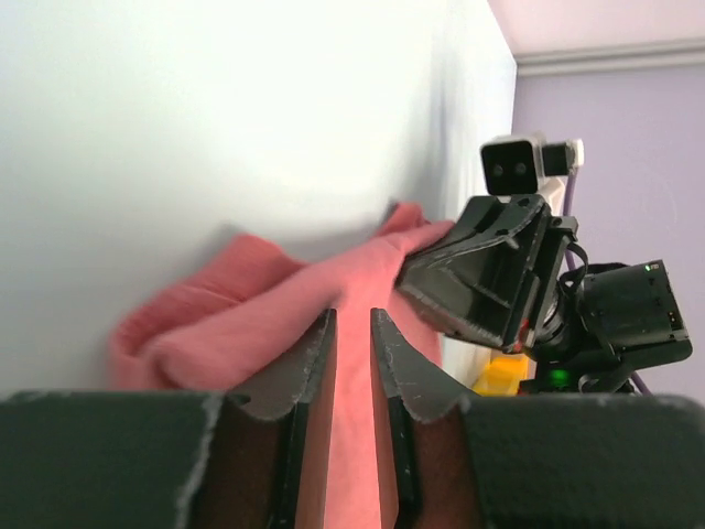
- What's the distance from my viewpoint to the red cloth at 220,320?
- 0.127 meters
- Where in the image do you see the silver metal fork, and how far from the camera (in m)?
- not visible
